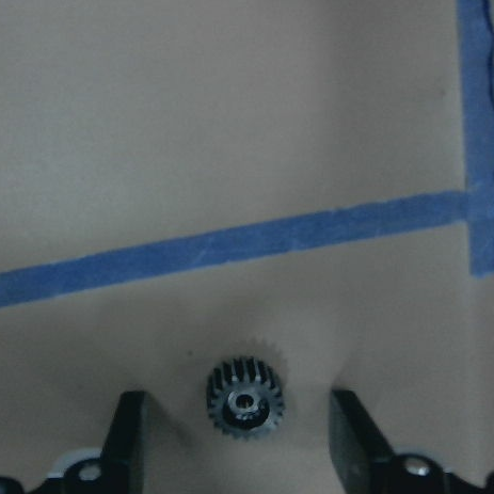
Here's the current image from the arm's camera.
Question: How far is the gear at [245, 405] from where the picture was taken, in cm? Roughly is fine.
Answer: About 15 cm from the camera.

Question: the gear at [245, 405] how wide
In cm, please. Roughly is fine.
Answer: It's about 2 cm across.

